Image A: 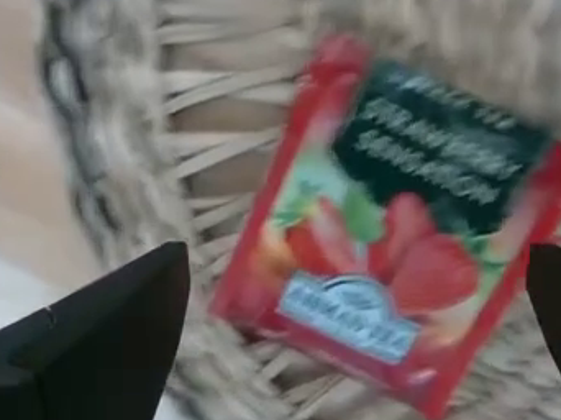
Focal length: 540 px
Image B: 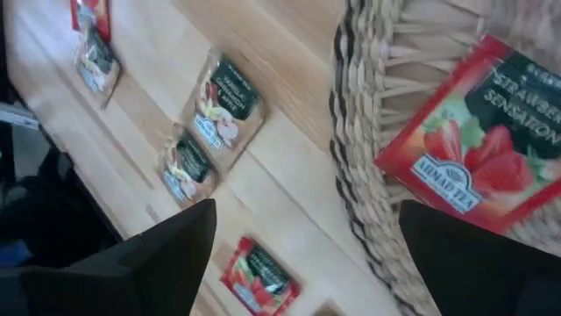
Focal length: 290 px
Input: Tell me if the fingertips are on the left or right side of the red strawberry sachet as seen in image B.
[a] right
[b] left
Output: b
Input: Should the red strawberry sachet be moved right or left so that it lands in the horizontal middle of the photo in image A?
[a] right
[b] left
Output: b
